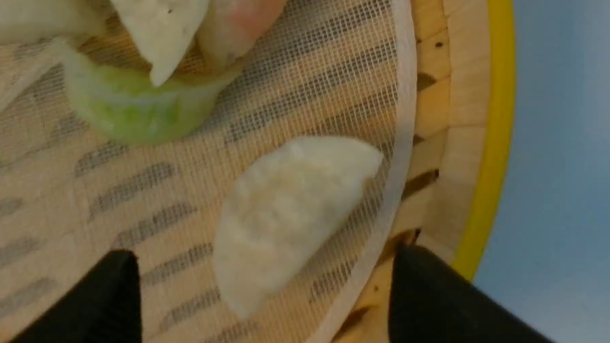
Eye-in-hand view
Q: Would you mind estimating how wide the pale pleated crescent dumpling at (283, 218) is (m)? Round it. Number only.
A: 0.03
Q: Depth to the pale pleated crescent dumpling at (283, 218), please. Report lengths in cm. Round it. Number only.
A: 19
